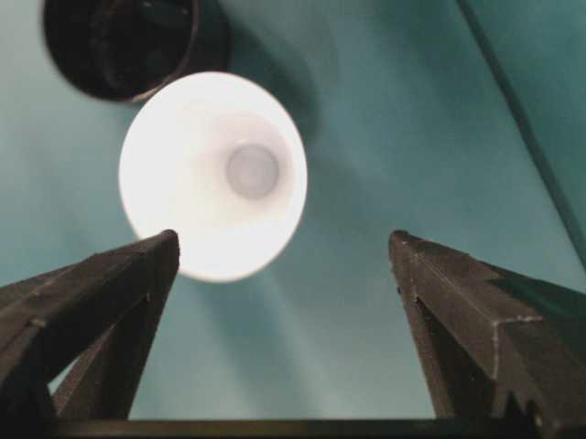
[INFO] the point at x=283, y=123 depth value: 23.6 centimeters
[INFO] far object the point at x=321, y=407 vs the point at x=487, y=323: the point at x=321, y=407
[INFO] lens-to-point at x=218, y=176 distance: 30.0 centimeters
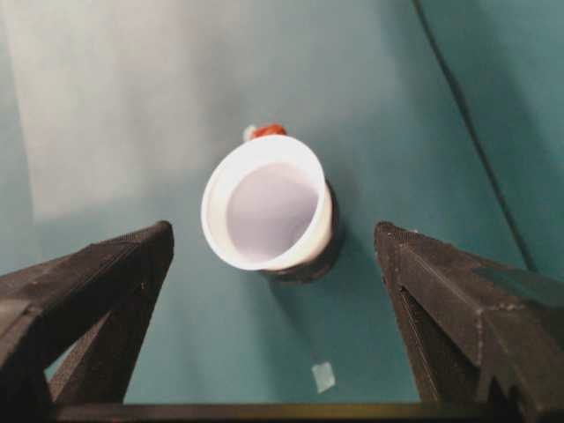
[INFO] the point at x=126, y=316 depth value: 10.4 centimeters
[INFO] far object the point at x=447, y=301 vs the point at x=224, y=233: the point at x=224, y=233
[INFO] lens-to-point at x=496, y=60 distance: 40.8 centimeters
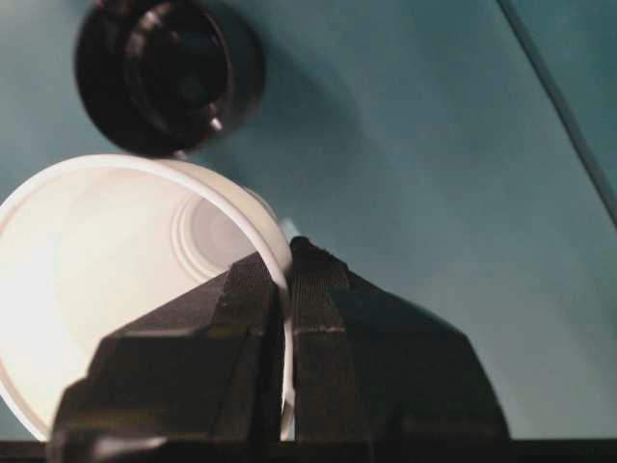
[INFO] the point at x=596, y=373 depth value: 33.3 centimeters
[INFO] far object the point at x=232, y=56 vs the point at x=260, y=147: the point at x=260, y=147
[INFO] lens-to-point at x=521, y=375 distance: 34.0 centimeters
